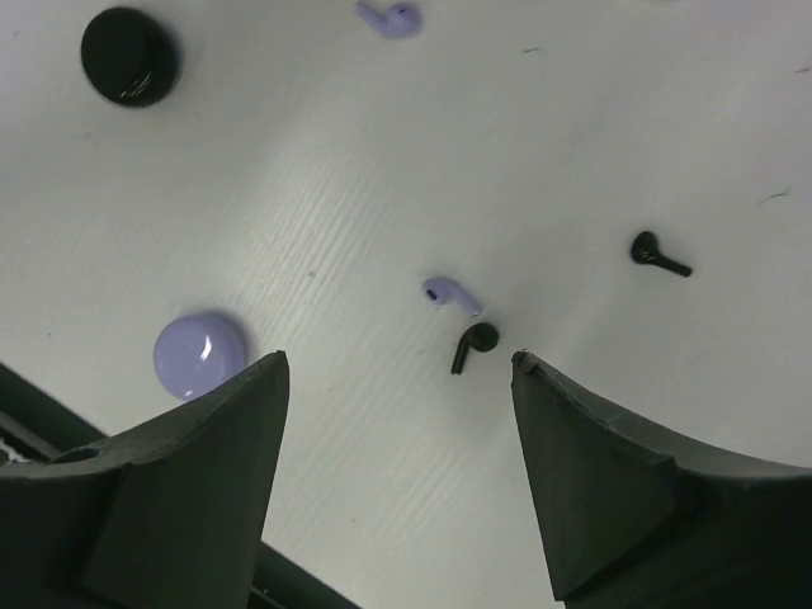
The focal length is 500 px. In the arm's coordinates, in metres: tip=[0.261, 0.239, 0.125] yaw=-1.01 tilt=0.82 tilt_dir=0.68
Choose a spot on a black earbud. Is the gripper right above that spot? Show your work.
Black earbud: at (480, 336)
Going straight down, the gripper lands at: (429, 321)
Error right in the picture ~ 0.027 m
Error up in the picture ~ -0.008 m
Picture right, in the arm's axes = (cos(yaw), sin(yaw)) = (cos(-1.01), sin(-1.01)) = (0.532, -0.847)
Picture up, in the arm's axes = (-sin(yaw), cos(yaw)) = (0.847, 0.532)
Move = error right * picture right + error up * picture up = 0.027 * (0.532, -0.847) + (-0.008) * (0.847, 0.532) = (0.008, -0.027) m
Goal = tip + move = (0.261, 0.239) + (0.008, -0.027) = (0.269, 0.212) m
Length of the move = sqrt(0.008**2 + (-0.027)**2) = 0.028 m
Lined up (within 0.02 m)? 0.028 >= 0.02, so no
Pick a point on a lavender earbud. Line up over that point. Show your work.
Lavender earbud: at (399, 22)
Going straight down, the gripper lands at: (429, 321)
Error right in the picture ~ -0.013 m
Error up in the picture ~ 0.146 m
Picture right, in the arm's axes = (cos(yaw), sin(yaw)) = (cos(-1.01), sin(-1.01)) = (0.532, -0.847)
Picture up, in the arm's axes = (-sin(yaw), cos(yaw)) = (0.847, 0.532)
Move = error right * picture right + error up * picture up = -0.013 * (0.532, -0.847) + 0.146 * (0.847, 0.532) = (0.117, 0.089) m
Goal = tip + move = (0.261, 0.239) + (0.117, 0.089) = (0.378, 0.328) m
Length of the move = sqrt(0.117**2 + 0.089**2) = 0.147 m
Already lined up (within 0.02 m)? 0.147 >= 0.02, so no
